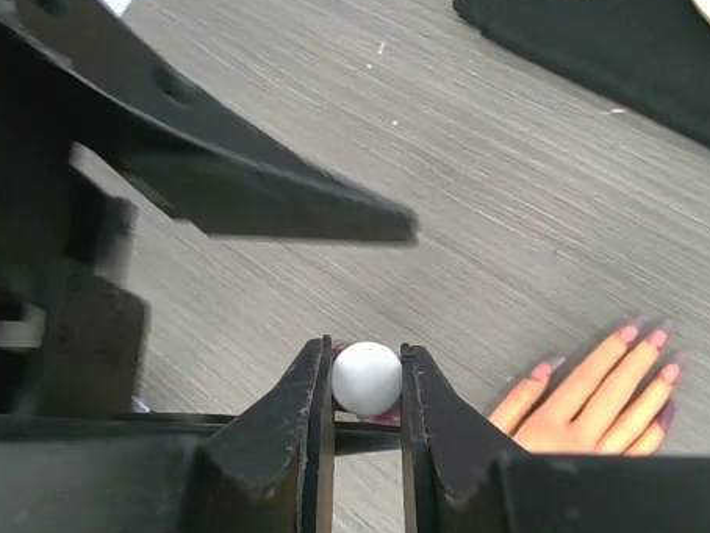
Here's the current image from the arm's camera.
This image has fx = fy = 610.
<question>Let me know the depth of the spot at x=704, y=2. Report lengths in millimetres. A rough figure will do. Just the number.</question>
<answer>407</answer>
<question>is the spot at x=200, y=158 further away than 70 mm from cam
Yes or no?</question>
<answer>yes</answer>
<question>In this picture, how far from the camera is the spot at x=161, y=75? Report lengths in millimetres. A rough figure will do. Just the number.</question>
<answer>137</answer>
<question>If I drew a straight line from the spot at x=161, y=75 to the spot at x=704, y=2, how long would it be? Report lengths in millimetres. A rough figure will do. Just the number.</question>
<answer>411</answer>
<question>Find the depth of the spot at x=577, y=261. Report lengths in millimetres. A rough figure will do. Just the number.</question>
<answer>404</answer>
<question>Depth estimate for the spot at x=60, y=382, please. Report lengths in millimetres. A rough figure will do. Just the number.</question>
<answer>142</answer>
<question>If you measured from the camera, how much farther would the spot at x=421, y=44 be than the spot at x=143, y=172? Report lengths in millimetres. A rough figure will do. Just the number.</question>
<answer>327</answer>
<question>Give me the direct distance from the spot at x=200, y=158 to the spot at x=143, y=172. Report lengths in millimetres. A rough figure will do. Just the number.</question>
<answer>18</answer>
